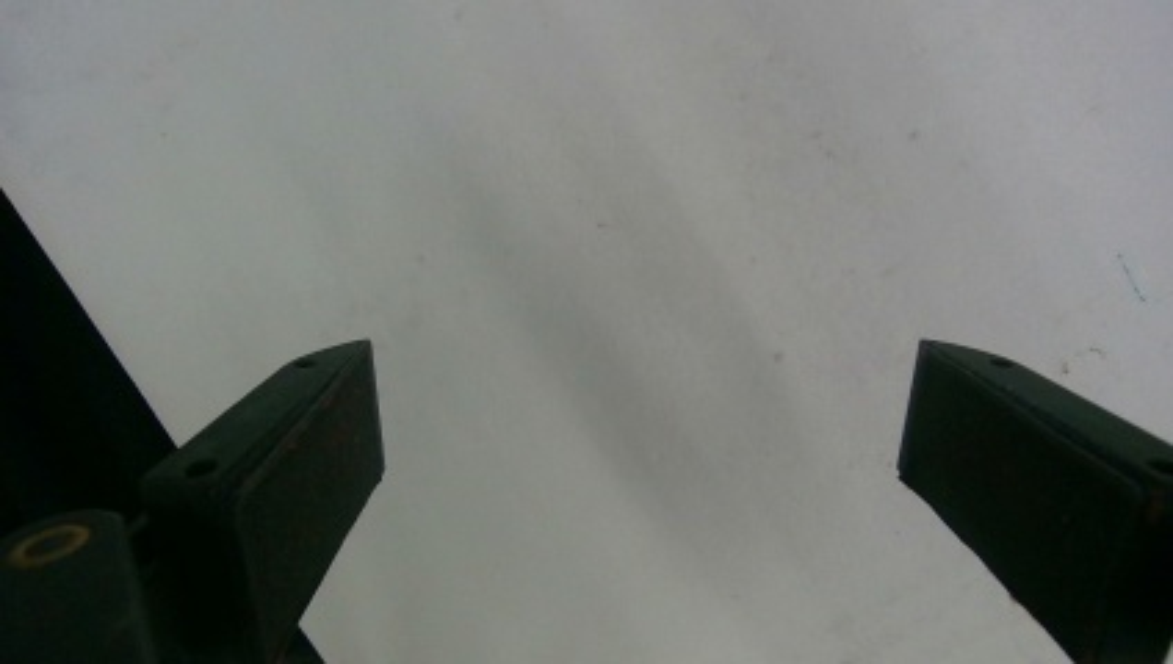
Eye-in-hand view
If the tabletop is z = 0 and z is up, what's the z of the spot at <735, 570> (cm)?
0.0 centimeters.
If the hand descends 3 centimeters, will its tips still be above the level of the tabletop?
Yes.
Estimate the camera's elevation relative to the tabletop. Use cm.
16.1 centimeters.
